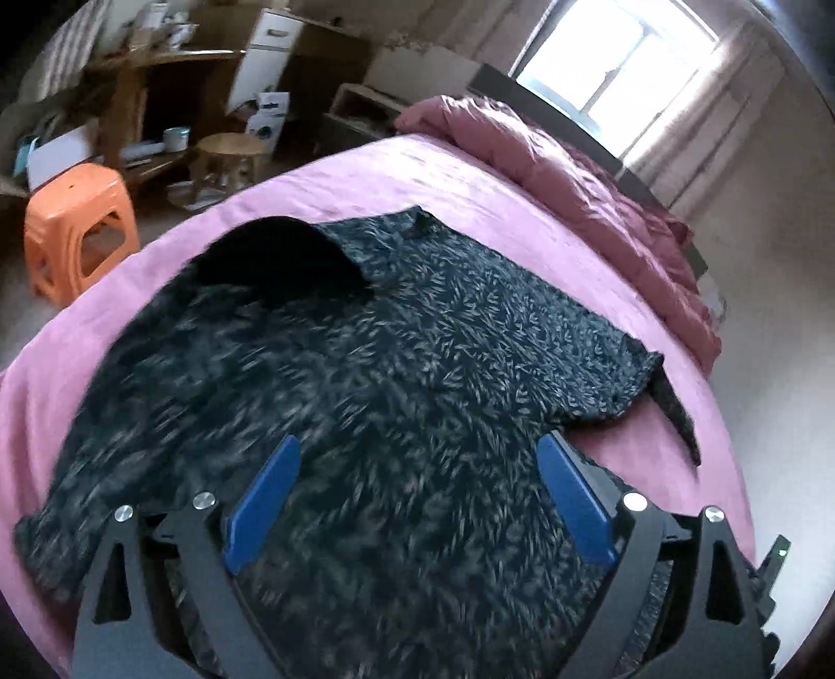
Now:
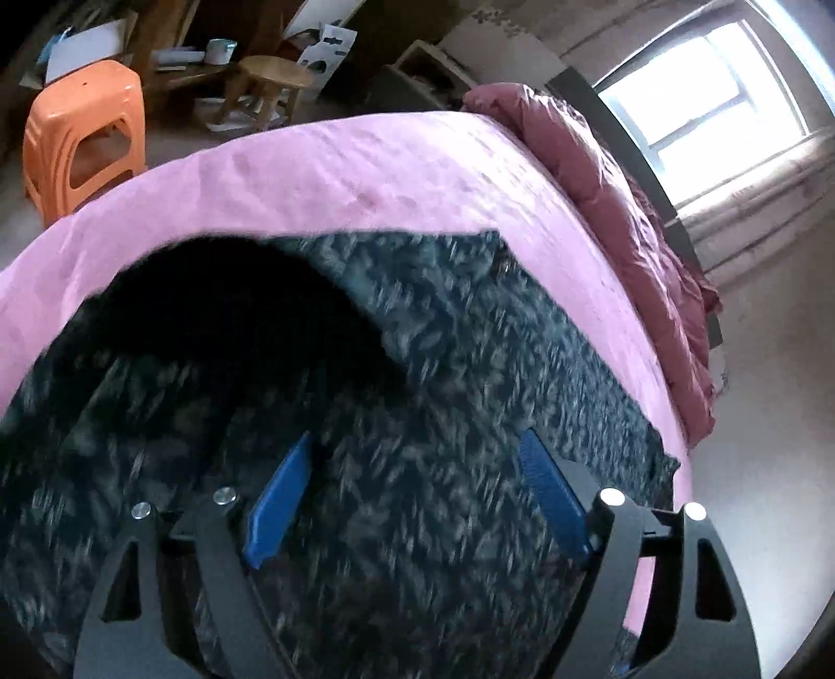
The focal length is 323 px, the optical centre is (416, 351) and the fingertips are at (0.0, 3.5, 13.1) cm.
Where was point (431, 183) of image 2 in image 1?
[373, 194]
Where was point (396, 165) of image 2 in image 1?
[345, 188]
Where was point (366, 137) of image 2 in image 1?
[318, 175]
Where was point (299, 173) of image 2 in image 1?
[284, 207]
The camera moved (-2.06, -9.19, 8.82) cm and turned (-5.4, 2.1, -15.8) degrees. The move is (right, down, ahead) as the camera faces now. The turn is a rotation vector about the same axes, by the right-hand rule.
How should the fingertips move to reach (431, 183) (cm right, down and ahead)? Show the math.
Match in image 1: (373, 194)
Lens distortion: too large to triangulate
Depth ≈ 27.1 cm
Right of the camera ≈ 1.4 cm
Down from the camera ≈ -15.6 cm
From the fingertips = (right, down, depth) − fingertips = (1.4, -15.6, 27.1) − (0.0, 3.5, 13.1) = (1.4, -19.1, 14.0) cm
Would the fingertips close on that exact spot? no
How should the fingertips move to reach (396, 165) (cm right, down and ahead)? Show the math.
Match in image 1: (345, 188)
Lens distortion: too large to triangulate
Depth ≈ 25.1 cm
Right of the camera ≈ -1.7 cm
Down from the camera ≈ -16.4 cm
From the fingertips = (right, down, depth) − fingertips = (-1.7, -16.4, 25.1) − (0.0, 3.5, 13.1) = (-1.7, -19.9, 12.0) cm
Would the fingertips close on that exact spot? no
